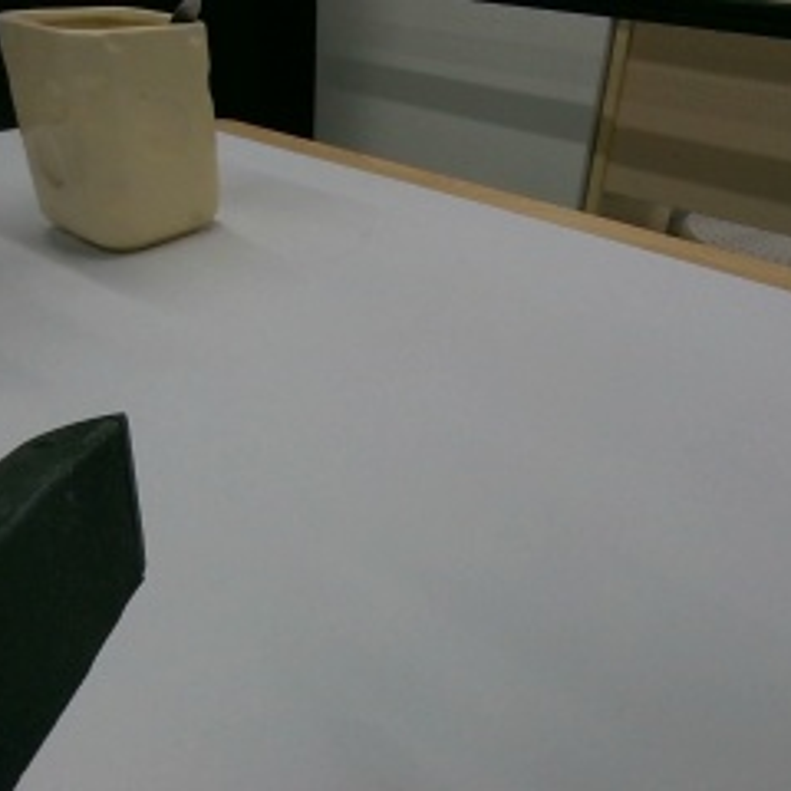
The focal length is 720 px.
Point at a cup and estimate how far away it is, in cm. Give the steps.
Location: (107, 126)
Edges: (22, 135), (212, 116)
Apparent span = sqrt((212 - 22)**2 + (135 - 116)**2) = 191 px
Physical span ~ 9.8 cm
Distance = focal length * physical span / apparent span = 720 * 9.8 / 191 = 36.9 cm
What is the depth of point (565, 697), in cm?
17.6
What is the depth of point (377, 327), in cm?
33.2
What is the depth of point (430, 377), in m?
0.30
